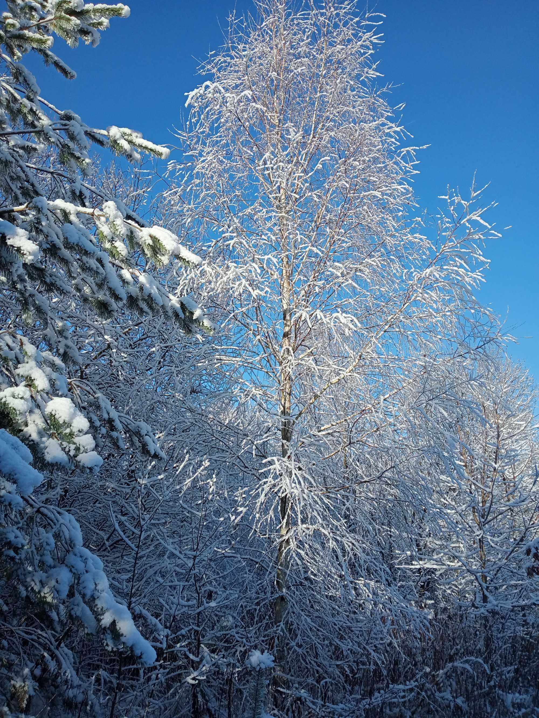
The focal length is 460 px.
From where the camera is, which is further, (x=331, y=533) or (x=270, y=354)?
(x=270, y=354)

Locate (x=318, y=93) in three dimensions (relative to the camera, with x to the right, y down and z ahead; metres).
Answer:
(0.60, -3.21, 5.59)

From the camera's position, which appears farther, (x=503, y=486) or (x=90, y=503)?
(x=503, y=486)

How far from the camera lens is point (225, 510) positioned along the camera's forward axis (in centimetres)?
541

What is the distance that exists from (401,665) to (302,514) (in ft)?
6.09

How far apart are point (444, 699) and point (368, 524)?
5.20 ft

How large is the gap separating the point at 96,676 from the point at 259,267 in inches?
184

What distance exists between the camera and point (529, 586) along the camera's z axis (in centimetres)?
676

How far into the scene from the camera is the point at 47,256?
3205 mm

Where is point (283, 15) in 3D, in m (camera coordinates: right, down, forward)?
(0.18, -4.28, 5.77)

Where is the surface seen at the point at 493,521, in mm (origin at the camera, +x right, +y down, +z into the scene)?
(4821, 3496, 9969)

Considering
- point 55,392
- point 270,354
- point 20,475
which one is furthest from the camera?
point 270,354

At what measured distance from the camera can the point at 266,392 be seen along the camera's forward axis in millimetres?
4934

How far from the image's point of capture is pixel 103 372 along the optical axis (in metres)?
7.00

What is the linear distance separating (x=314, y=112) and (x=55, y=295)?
14.8ft

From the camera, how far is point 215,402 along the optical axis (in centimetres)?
491

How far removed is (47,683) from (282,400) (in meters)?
3.25

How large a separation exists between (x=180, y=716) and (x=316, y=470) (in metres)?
2.70

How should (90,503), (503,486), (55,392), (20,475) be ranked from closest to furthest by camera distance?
(20,475) → (55,392) → (90,503) → (503,486)

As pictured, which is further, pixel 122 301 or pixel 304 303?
pixel 304 303

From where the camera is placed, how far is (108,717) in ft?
12.1

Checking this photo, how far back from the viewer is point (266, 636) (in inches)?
193

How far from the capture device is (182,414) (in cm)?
511
